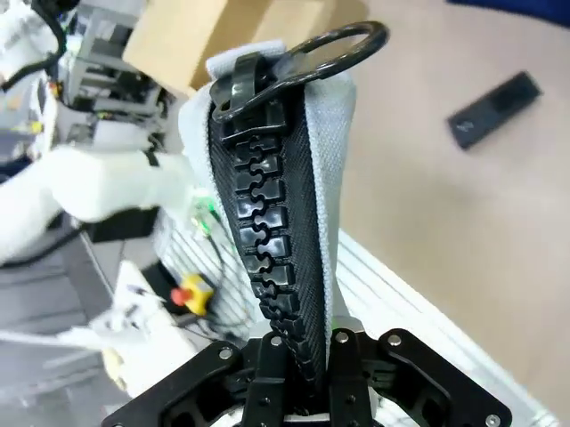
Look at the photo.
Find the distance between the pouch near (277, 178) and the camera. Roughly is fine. 0.09m
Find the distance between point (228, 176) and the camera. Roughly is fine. 0.09m
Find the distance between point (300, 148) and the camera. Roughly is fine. 0.09m
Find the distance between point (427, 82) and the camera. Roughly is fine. 0.35m
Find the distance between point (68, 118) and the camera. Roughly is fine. 1.73m
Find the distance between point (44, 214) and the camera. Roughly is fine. 0.45m
